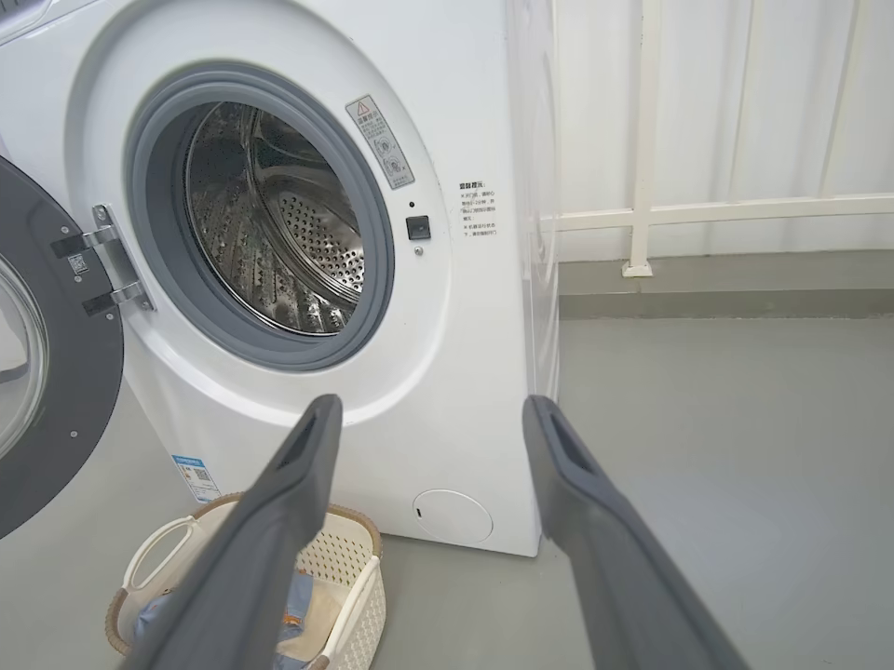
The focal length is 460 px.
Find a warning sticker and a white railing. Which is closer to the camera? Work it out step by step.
Warning sticker: at (362, 108), depth ~ 37.5 cm
White railing: at (647, 215), depth ~ 102.0 cm
Depths: 37.5 < 102.0
Closer: warning sticker
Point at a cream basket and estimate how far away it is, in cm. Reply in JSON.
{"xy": [341, 555], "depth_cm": 56.1}
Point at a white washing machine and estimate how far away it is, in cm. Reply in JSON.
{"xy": [288, 152], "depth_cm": 71.5}
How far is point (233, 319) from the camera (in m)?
0.58
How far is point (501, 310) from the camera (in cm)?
40.4
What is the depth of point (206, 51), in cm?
39.1
